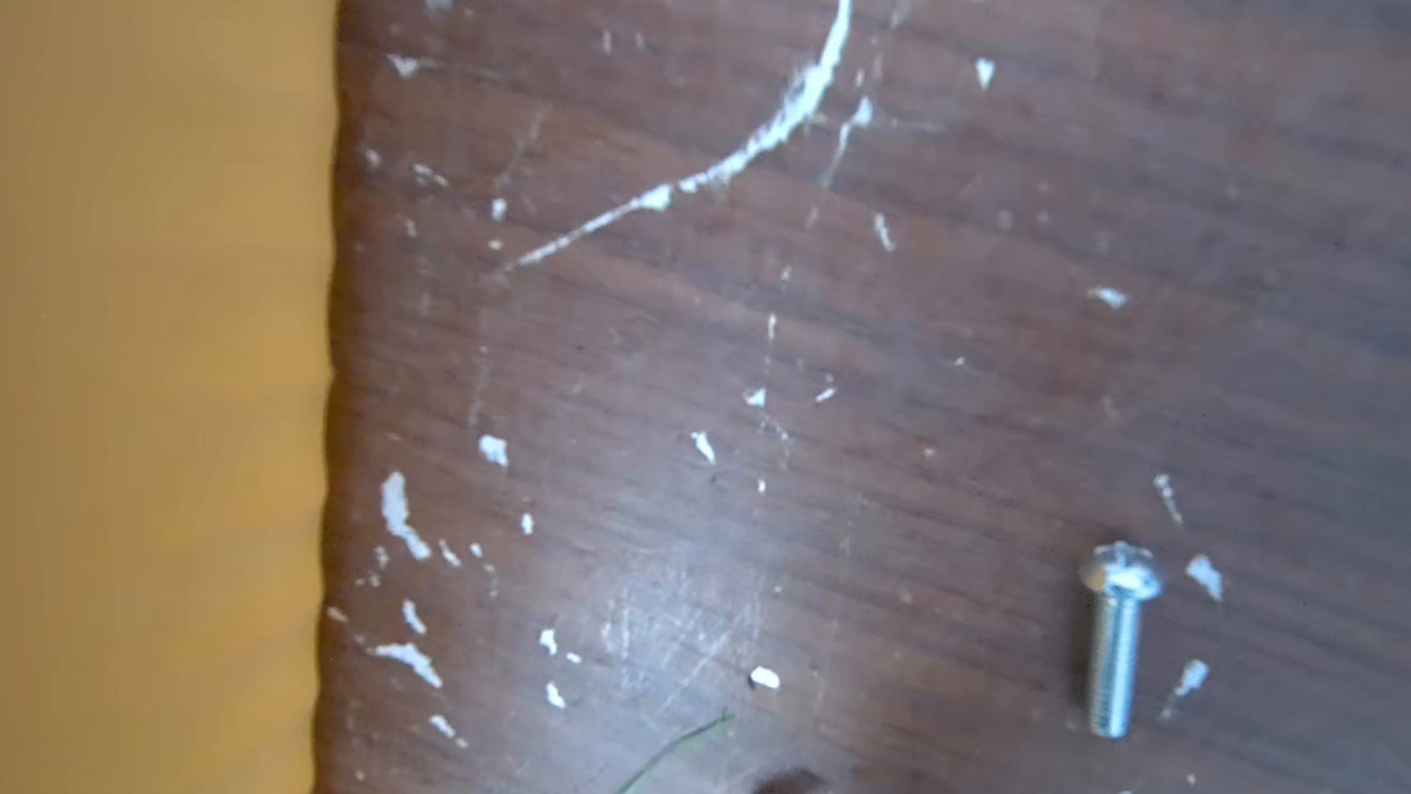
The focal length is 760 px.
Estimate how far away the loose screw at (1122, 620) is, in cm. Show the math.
Real size ≈ 2.4 cm
Opposite edges: (1120, 540), (1127, 732)
Size in pixels = √((1127 - 1120)² + (732 - 540)²) = 192 px
Depth = focal length · real size / size in pixels = 760 · 2.4 / 192 = 9.5 cm
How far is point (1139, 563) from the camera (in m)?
0.09
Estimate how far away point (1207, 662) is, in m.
0.10
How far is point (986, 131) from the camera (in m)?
0.09
